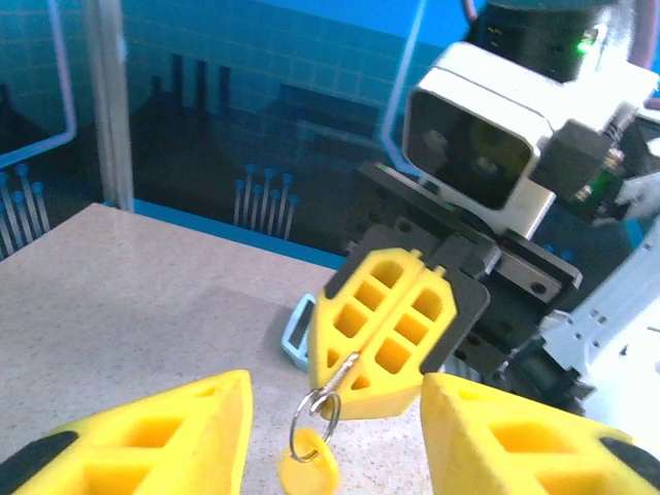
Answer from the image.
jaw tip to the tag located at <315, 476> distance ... 5 cm.
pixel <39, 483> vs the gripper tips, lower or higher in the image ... Lower.
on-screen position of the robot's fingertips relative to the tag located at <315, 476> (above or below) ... Above.
